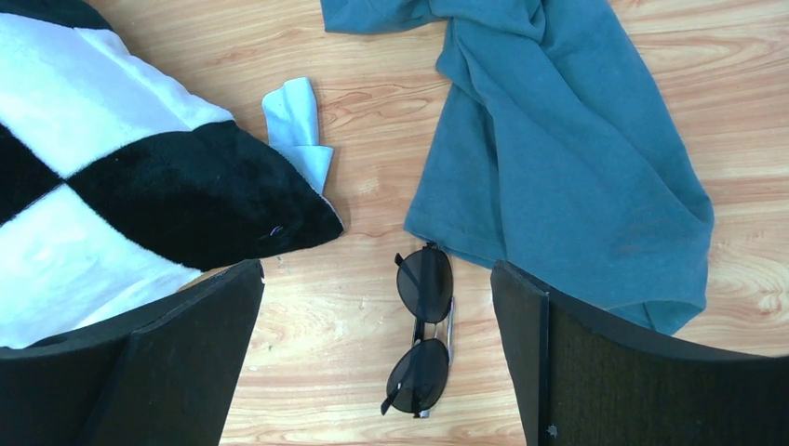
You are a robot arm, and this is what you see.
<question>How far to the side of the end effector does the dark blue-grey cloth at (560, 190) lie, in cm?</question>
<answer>right by 12.9</answer>
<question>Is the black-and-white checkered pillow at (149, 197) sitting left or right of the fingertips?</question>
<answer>left</answer>
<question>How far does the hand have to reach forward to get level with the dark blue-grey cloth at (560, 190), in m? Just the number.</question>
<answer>0.124</answer>
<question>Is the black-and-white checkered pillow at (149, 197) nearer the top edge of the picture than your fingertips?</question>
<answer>yes</answer>
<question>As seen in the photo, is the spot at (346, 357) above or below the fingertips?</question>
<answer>below</answer>
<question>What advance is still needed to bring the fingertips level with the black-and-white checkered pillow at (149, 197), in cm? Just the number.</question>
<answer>10.8</answer>
